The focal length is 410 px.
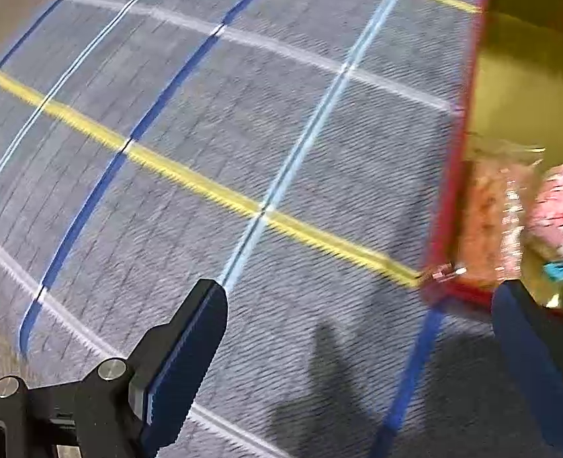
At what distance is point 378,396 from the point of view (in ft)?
0.590

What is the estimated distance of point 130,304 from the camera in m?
0.211

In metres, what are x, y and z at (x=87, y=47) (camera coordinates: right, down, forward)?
(-0.168, -0.141, 0.288)

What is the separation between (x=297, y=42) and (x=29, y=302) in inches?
9.75

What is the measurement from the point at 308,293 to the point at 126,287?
3.95 inches

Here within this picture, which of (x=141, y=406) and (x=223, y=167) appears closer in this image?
(x=141, y=406)

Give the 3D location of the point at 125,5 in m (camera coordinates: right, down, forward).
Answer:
(-0.147, -0.186, 0.301)

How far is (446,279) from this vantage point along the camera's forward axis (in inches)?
5.94

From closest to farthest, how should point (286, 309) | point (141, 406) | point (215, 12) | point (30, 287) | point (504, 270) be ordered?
point (141, 406) → point (504, 270) → point (286, 309) → point (30, 287) → point (215, 12)

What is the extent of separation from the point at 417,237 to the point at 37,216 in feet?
0.778

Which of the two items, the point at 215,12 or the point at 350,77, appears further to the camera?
the point at 215,12

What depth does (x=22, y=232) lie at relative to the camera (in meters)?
0.235

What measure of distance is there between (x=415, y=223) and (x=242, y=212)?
0.093 meters

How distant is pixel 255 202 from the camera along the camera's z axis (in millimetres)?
223

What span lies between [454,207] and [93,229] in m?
0.204

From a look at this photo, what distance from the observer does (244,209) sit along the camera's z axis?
0.222 meters

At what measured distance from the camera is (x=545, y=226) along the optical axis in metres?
0.172

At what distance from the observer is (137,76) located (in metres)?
0.267

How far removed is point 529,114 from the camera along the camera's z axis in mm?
220

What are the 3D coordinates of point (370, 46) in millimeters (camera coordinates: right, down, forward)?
(58, -124, 253)

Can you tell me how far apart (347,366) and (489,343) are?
0.072 meters

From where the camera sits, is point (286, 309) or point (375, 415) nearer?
point (375, 415)

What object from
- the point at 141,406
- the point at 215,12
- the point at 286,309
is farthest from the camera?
the point at 215,12
